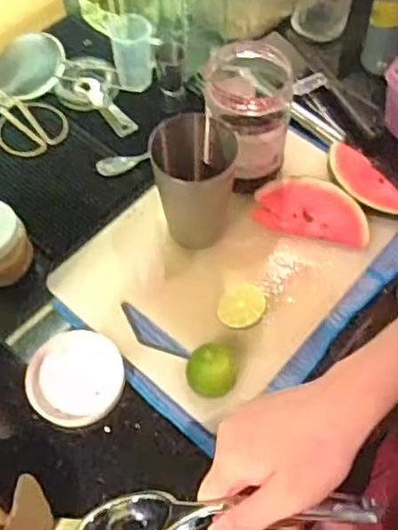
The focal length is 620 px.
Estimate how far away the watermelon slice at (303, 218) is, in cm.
69.8
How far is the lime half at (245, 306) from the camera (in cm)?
62.5
